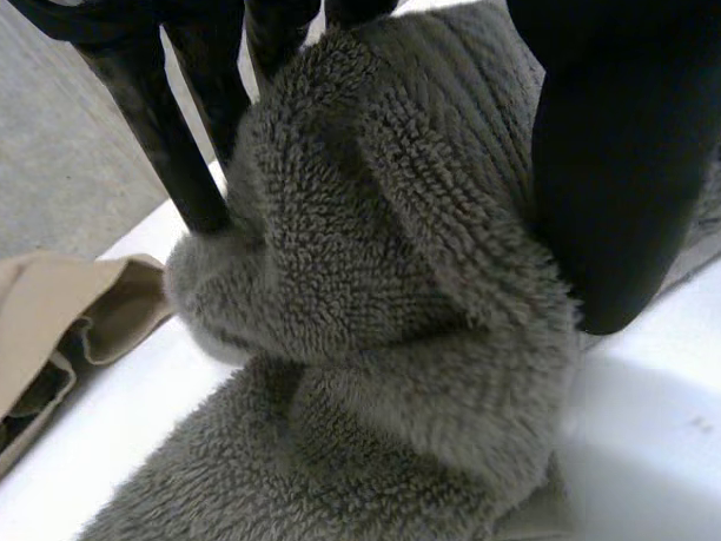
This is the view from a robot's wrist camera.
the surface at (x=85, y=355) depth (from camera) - 27.1 cm
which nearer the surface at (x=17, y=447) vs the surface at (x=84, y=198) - The surface at (x=17, y=447)
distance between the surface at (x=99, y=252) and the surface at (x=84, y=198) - 6.6 cm
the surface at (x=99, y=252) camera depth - 56.0 cm
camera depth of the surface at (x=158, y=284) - 28.3 cm
